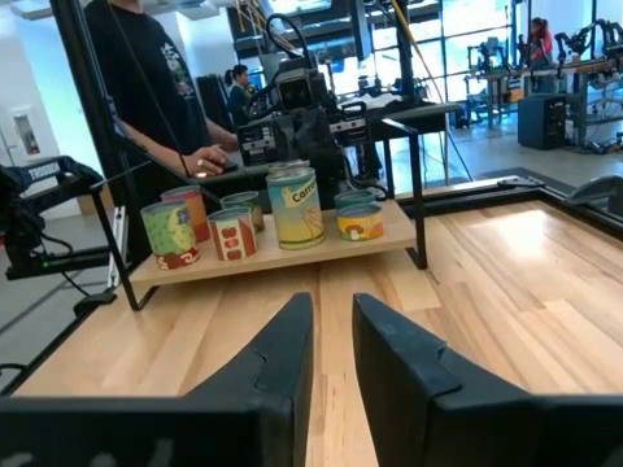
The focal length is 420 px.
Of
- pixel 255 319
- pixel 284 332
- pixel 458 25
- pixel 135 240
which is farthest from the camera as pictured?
pixel 458 25

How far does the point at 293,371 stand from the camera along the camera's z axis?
0.07 meters

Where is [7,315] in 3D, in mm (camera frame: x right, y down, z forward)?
(-2045, 554, 2740)

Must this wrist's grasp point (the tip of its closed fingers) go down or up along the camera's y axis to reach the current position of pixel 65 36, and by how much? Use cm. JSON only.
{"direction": "up", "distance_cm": 32.2}

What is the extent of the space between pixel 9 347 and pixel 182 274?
94.41 inches

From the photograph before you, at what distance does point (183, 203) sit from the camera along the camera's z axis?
1.907 feet

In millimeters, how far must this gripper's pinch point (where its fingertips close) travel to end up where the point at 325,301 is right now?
418

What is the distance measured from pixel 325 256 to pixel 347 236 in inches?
1.65

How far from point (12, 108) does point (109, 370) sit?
460.7 centimetres

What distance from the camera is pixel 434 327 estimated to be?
43.3cm

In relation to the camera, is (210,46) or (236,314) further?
(210,46)

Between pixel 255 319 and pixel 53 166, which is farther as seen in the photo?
pixel 53 166

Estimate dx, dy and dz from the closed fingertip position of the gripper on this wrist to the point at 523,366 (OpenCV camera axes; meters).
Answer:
(0.172, 0.093, 0.251)

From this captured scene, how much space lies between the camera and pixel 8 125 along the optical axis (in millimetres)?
3984

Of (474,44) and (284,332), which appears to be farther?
(474,44)

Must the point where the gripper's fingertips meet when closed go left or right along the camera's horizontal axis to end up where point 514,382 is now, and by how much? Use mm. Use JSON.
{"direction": "right", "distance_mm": 157}

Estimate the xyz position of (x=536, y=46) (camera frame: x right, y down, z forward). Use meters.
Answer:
(2.345, -1.955, 4.489)

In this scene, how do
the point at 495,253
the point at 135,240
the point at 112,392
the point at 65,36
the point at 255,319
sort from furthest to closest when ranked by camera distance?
1. the point at 135,240
2. the point at 65,36
3. the point at 495,253
4. the point at 255,319
5. the point at 112,392

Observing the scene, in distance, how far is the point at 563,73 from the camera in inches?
173.07

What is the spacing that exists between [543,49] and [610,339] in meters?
5.05

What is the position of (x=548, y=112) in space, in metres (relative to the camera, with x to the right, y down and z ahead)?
(2.498, -1.281, 4.550)

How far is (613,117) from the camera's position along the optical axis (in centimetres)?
438.1

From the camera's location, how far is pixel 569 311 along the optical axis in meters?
0.42

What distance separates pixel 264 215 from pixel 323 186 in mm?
120

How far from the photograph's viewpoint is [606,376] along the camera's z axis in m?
0.34

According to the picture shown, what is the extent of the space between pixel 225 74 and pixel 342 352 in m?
4.76

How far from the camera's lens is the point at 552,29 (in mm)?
4427
